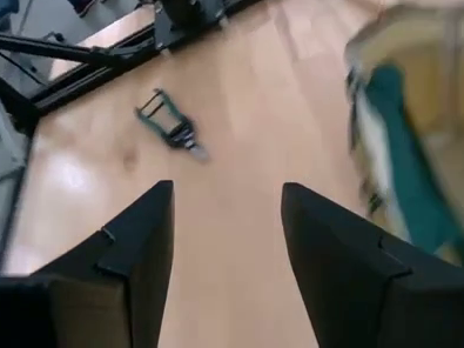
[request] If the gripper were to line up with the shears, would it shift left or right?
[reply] left
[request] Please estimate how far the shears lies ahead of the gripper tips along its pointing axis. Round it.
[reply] 0.42m
